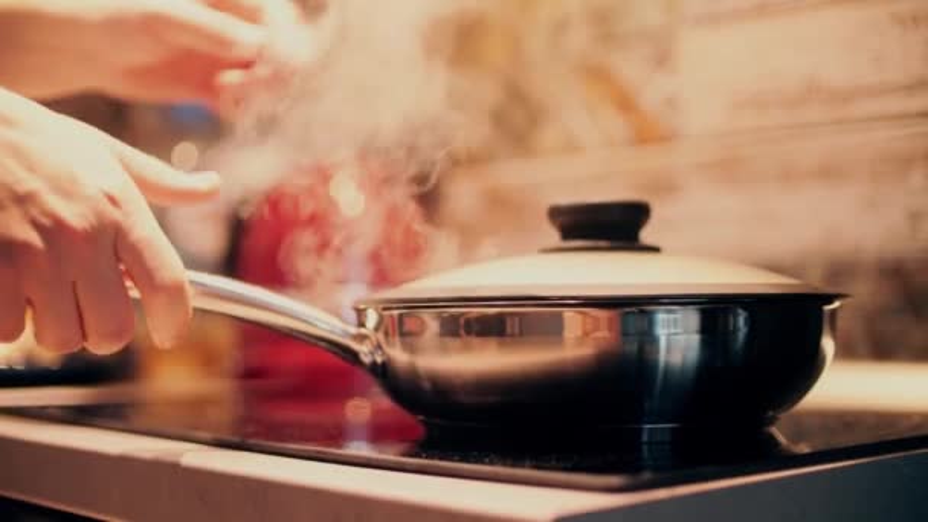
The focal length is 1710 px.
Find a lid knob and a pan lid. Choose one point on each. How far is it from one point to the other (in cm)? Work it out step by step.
Lid knob: at (600, 225), depth ≈ 92.6 cm
Pan lid: at (596, 266), depth ≈ 86.9 cm
Gap in the image plane ≈ 2.3 cm
Depth gap = 92.6 - 86.9 = 5.7 cm
Straight-line distance = √(gap in the image plane² + depth gap²) = √(2.3² + 5.7²) = 6.1 cm
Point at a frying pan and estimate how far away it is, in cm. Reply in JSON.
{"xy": [574, 335], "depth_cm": 82.2}
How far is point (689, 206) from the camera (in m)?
1.243
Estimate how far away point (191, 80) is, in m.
1.086
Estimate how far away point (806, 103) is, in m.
1.177
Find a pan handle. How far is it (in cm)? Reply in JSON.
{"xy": [283, 316], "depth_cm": 90.9}
